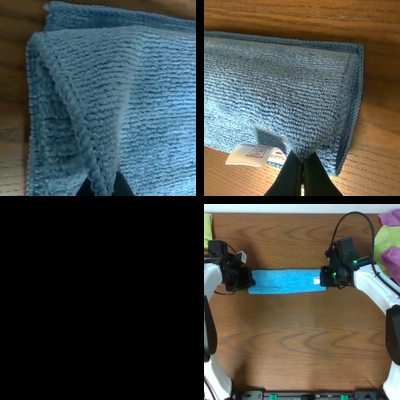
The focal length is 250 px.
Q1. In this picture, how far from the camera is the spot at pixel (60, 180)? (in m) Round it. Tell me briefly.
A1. Estimated at 0.11 m.

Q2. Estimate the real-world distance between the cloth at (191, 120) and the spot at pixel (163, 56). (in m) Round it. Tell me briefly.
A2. approx 0.05 m

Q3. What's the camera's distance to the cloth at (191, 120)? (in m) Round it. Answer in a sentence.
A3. That's 0.14 m.

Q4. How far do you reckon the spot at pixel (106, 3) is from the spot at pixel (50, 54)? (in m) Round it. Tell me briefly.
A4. Roughly 0.04 m in a straight line.

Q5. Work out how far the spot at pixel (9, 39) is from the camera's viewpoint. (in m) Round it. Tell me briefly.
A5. Close to 0.10 m.

